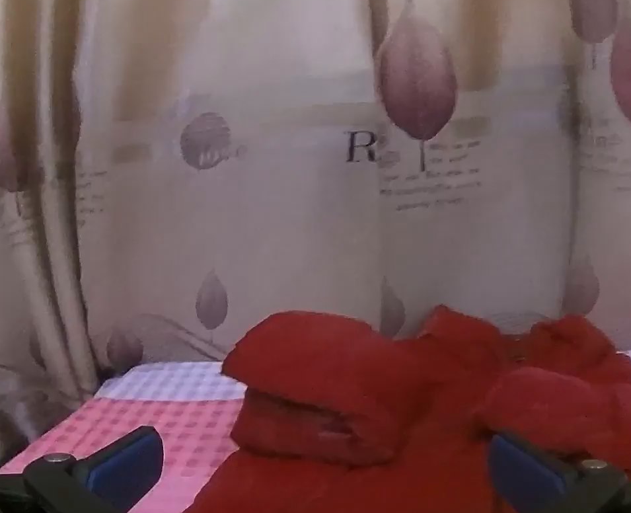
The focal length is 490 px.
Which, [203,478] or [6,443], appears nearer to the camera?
[203,478]

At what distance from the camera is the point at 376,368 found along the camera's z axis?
42.3 centimetres

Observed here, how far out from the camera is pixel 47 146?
0.637 m

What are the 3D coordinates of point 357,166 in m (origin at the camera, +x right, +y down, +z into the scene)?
(0.050, -0.111, 0.597)

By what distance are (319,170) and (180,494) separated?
41.4cm

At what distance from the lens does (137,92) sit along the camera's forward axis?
2.065ft

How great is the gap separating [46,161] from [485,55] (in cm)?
61.1

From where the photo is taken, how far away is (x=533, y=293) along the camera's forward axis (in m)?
0.578

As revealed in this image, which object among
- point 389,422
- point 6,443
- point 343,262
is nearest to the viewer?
point 389,422

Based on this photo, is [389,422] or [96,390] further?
[96,390]

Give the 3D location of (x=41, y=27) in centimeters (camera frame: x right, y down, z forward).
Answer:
(-42.4, -37.0, 62.1)

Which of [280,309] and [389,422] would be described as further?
[280,309]

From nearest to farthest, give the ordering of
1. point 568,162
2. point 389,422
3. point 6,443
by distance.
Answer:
point 389,422 → point 568,162 → point 6,443

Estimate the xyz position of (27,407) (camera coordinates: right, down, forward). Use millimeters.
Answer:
(-583, 284, 829)

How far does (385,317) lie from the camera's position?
628 millimetres

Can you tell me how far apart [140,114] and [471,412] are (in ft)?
1.847

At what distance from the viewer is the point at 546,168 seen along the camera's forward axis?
0.532 metres

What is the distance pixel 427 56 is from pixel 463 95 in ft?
0.201

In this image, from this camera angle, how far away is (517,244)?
567mm

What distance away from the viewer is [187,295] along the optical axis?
704 millimetres

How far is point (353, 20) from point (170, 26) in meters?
0.255

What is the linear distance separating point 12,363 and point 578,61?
3.419ft

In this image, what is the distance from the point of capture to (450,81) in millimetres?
525
